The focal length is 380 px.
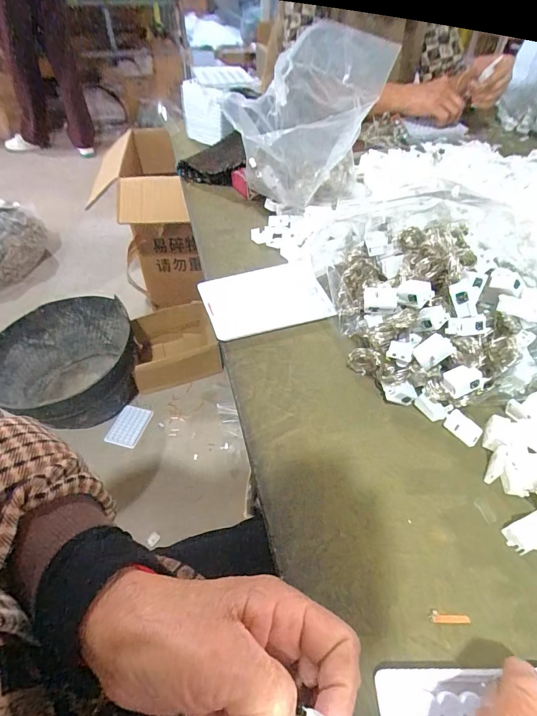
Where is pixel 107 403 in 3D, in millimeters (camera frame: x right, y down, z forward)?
(-455, 130, 1065)

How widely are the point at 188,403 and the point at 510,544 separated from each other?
100.4 centimetres

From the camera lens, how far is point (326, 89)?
405 millimetres

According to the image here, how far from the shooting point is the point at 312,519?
0.264 m

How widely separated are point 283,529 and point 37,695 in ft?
0.507

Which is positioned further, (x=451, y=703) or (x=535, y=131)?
(x=535, y=131)

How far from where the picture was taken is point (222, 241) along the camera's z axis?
507 millimetres

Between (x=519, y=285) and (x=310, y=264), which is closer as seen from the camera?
(x=519, y=285)

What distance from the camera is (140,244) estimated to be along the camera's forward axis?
121.2 centimetres

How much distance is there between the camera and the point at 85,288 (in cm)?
158.1

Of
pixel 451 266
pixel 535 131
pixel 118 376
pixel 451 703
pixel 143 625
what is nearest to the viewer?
pixel 143 625

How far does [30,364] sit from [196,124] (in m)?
0.902

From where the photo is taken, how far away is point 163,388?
118.9 cm

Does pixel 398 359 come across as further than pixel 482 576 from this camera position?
Yes

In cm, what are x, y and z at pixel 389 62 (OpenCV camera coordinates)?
(12.0, -29.4, 37.6)

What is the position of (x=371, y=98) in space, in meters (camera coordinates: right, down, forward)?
(0.108, -0.275, 0.399)

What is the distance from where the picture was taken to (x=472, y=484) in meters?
0.283

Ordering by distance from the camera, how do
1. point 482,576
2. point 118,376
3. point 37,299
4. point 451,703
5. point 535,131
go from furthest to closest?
point 37,299 > point 118,376 > point 535,131 > point 482,576 > point 451,703

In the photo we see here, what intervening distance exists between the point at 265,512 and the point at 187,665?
11.3 cm

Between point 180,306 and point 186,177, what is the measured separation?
2.205ft

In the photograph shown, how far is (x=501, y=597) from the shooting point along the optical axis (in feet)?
0.773

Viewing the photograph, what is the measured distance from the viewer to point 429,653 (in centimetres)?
21.5

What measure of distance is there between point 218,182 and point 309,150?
0.186 metres
